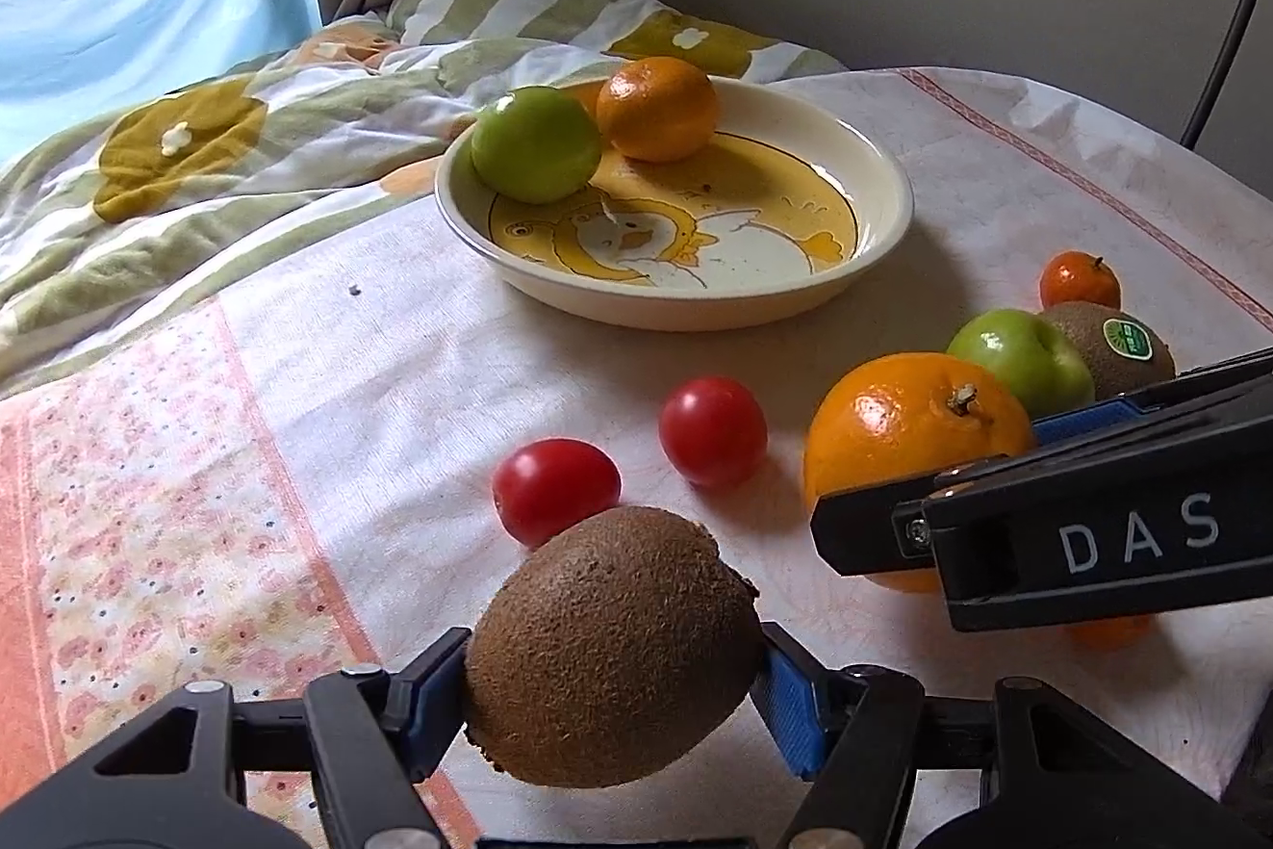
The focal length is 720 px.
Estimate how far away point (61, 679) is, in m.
0.176
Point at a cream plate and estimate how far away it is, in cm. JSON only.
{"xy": [756, 229], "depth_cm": 29.1}
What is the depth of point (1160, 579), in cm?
6.2
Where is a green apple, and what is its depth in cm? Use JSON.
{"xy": [537, 146], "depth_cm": 27.5}
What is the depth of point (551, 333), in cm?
26.1
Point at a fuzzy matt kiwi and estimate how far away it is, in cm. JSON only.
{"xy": [623, 642], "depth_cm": 11.9}
